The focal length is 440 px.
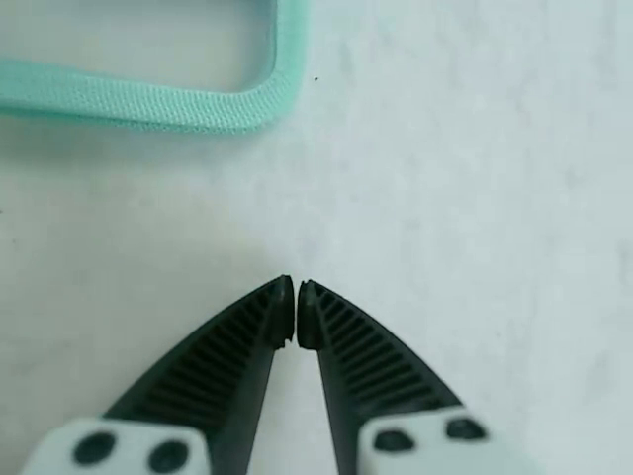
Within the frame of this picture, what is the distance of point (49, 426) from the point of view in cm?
14.4

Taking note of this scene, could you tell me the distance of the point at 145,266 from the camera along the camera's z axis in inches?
5.99

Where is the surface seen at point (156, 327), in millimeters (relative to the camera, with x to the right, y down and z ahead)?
(-57, 30, 151)

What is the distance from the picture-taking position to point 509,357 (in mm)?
196

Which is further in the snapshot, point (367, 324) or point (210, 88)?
point (210, 88)

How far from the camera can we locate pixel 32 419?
0.471ft

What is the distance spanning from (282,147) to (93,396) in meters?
0.107

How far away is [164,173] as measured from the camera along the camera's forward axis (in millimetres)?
155

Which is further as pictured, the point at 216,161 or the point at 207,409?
the point at 216,161

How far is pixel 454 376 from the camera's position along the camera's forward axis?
190 millimetres

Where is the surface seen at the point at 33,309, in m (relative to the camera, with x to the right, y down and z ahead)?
(-0.095, 0.023, 0.146)

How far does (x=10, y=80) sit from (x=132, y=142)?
0.127ft

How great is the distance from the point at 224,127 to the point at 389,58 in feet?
0.238

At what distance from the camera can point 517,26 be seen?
196 mm

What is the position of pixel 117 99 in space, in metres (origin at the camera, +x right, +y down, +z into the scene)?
(-0.067, -0.044, 0.143)

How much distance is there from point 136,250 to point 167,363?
0.217ft

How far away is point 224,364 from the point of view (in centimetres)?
9.8

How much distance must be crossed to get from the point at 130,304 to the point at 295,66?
0.325 ft

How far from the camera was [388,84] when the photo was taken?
176mm

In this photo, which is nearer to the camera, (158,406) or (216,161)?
(158,406)

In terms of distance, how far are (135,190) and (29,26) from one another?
0.212 feet
